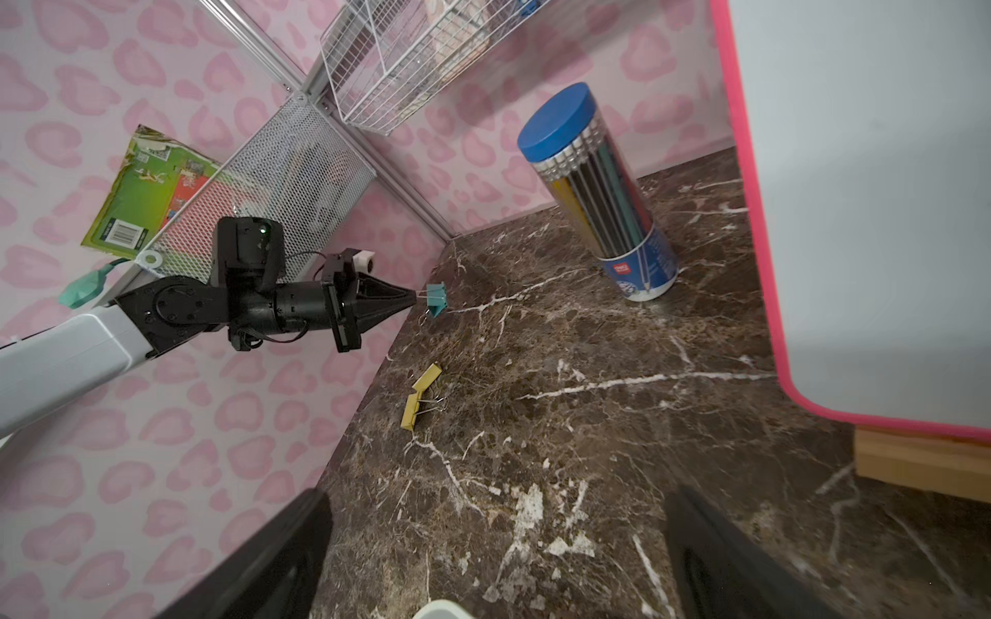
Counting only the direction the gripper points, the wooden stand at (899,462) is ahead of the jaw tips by 56 millimetres.
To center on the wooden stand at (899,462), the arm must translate right.
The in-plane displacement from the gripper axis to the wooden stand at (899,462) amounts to 193 millimetres right and 46 millimetres down.
